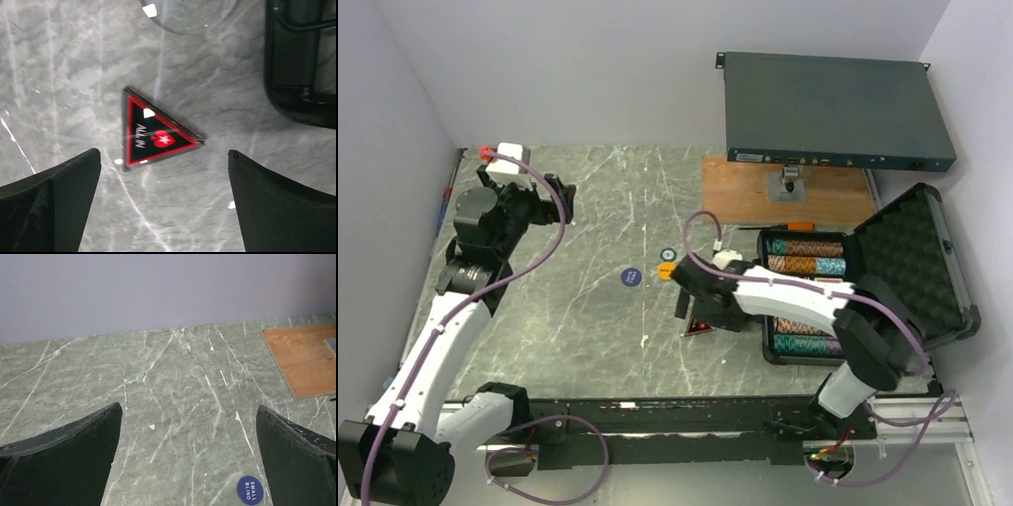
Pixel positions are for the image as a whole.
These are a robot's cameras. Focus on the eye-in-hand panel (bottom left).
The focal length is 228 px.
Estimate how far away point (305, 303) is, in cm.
66.3
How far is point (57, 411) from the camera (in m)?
0.445
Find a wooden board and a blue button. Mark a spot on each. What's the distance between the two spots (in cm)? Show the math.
Wooden board: at (312, 359), depth: about 58.6 cm
Blue button: at (250, 489), depth: about 40.1 cm
Difference in the image plane: about 32.3 cm
Depth difference = 58.6 - 40.1 = 18.5 cm
Distance = sqrt(difference in the image plane^2 + depth difference^2) = sqrt(32.3^2 + 18.5^2) = 37.2 cm
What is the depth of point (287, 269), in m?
0.551
